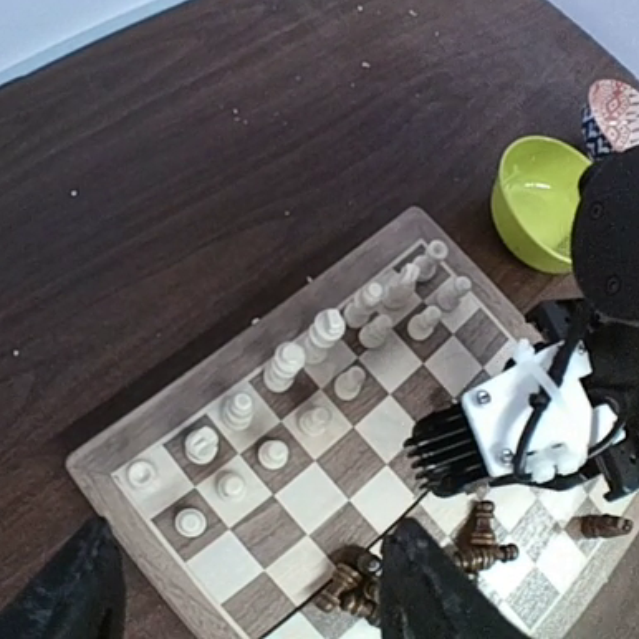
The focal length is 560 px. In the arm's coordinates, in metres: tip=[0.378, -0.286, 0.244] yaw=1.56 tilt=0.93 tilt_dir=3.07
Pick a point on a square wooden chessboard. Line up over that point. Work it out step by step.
Square wooden chessboard: at (244, 580)
Spot straight below the gripper: (218, 542)
Offset right in the image ≈ 0.014 m
Offset up in the image ≈ -0.021 m
Image right, in the arm's axes = (cos(yaw), sin(yaw)) = (cos(1.56), sin(1.56)) = (0.011, 1.000)
Image up, in the arm's axes = (-sin(yaw), cos(yaw)) = (-1.000, 0.011)
Move = offset right × image right + offset up × image up = 0.014 × (0.011, 1.000) + (-0.021) × (-1.000, 0.011) = (0.021, 0.014) m
Target = tip + move = (0.378, -0.286) + (0.021, 0.014) = (0.399, -0.272) m
Length of the move = √(0.021² + 0.014²) = 0.025 m
Lined up before the move (within 0.02 m)? 0.025 ≥ 0.02, so no
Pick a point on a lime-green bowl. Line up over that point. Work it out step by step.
Lime-green bowl: at (535, 191)
Spot straight below the gripper: (218, 542)
Offset right in the image ≈ 0.253 m
Offset up in the image ≈ 0.255 m
Image right, in the arm's axes = (cos(yaw), sin(yaw)) = (cos(1.56), sin(1.56)) = (0.011, 1.000)
Image up, in the arm's axes = (-sin(yaw), cos(yaw)) = (-1.000, 0.011)
Move = offset right × image right + offset up × image up = 0.253 × (0.011, 1.000) + 0.255 × (-1.000, 0.011) = (-0.252, 0.256) m
Target = tip + move = (0.378, -0.286) + (-0.252, 0.256) = (0.126, -0.030) m
Length of the move = √((-0.252)² + 0.256²) = 0.359 m
Lined up before the move (within 0.02 m)? 0.359 ≥ 0.02, so no
